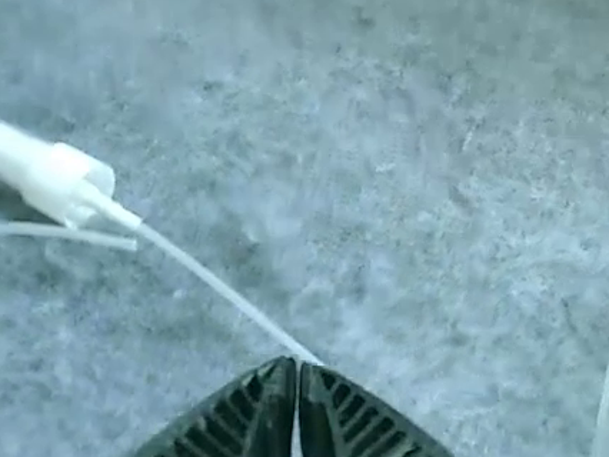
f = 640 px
Can you tell me whether pixel 73,332 or pixel 456,234 is closer to the camera?
pixel 73,332

i need the depth for pixel 150,262
208 mm

What depth does the camera see pixel 116,333 at?
197 mm

How far back from the lens is pixel 425,19?
270 mm

Estimate, in the real 3D scene, the distance from pixel 376,186 to pixel 425,19.
86 mm

